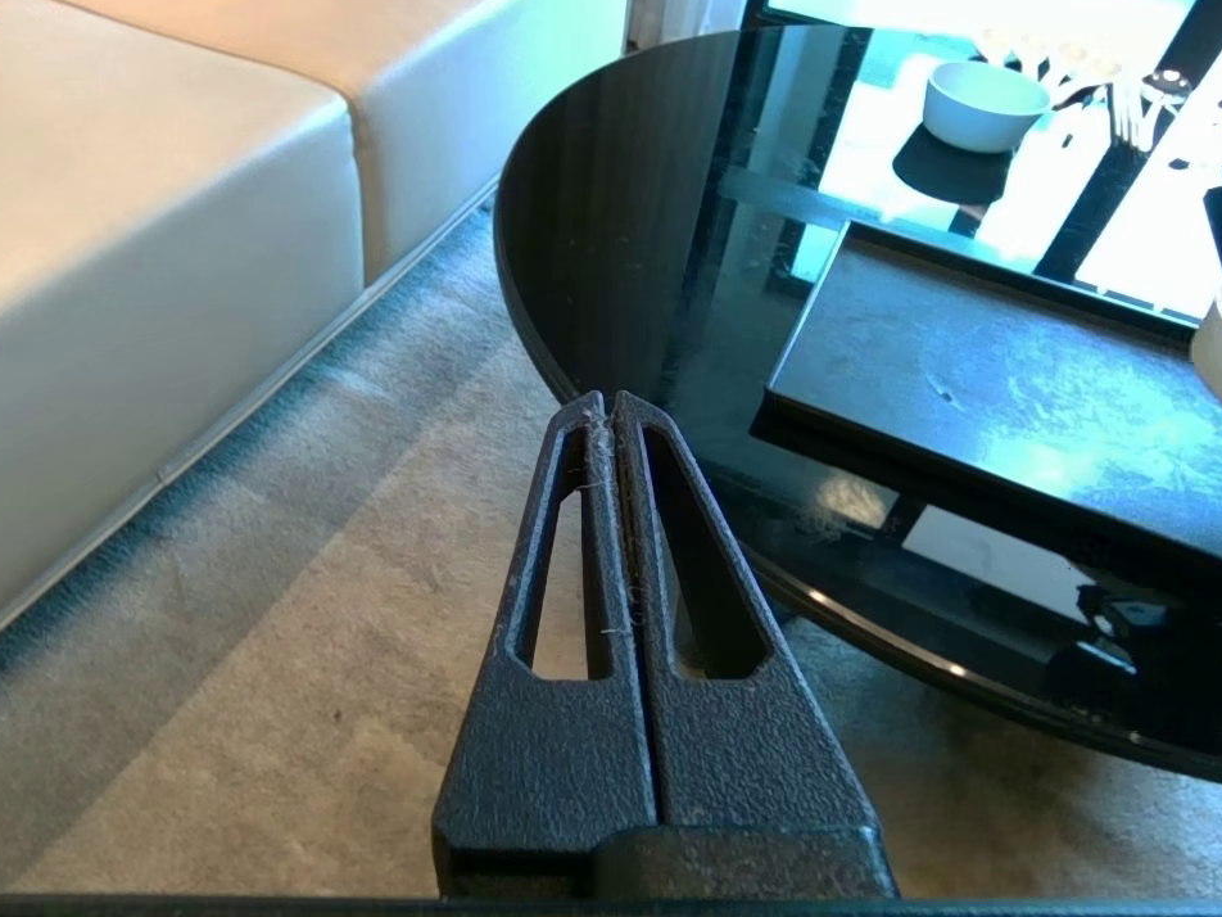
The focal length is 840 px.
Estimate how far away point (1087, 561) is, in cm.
48.2
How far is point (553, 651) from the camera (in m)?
0.917
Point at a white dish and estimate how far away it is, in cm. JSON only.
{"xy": [983, 99], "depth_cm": 88.0}
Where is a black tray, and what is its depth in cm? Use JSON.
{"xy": [1001, 392], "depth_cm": 57.3}
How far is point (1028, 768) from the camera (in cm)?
86.6
